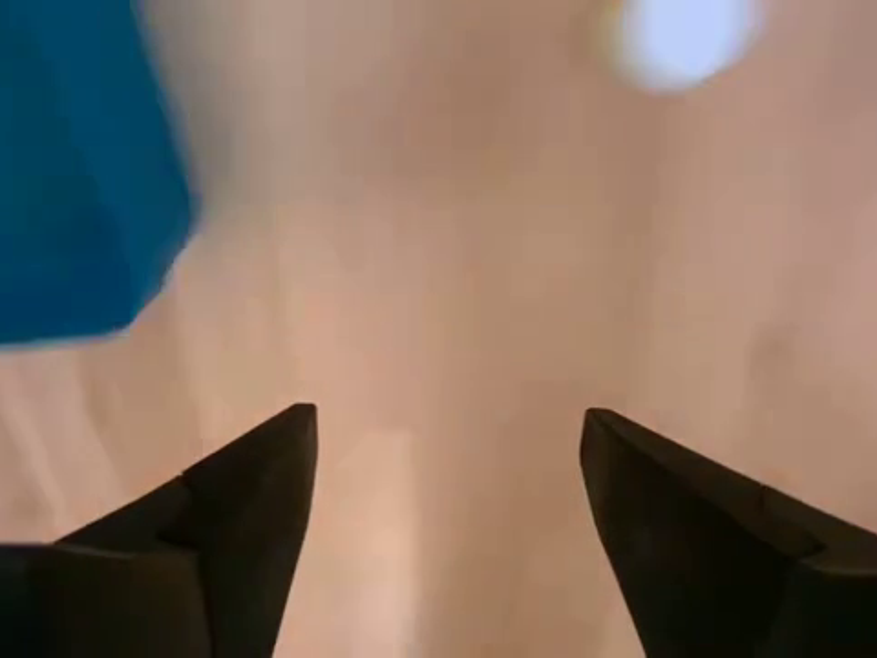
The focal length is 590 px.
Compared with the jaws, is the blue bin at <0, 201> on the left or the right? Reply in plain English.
To reach the blue bin at <0, 201>, the hand has to go left.

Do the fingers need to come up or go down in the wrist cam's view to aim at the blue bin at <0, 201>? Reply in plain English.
For the jaws to point directly at the blue bin at <0, 201>, the camera frame direction is up.

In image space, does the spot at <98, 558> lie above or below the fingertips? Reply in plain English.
The spot at <98, 558> appears below the fingertips in the frame.

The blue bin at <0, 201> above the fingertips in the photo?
Yes.

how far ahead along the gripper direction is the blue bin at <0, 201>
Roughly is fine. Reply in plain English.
Along the gripper's pointing direction, the blue bin at <0, 201> lies ahead of the fingertips by 5 inches.

